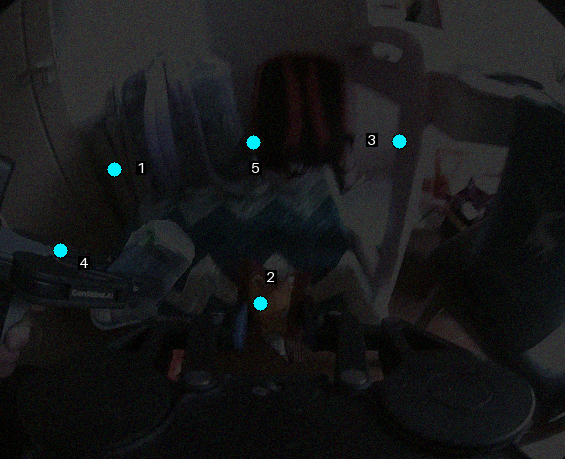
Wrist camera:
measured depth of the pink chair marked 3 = 381 mm
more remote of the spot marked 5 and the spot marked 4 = The spot marked 5
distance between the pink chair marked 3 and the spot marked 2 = 381 mm
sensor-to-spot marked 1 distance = 816 mm
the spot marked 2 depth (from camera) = 127 mm
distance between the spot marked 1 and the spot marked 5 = 542 mm
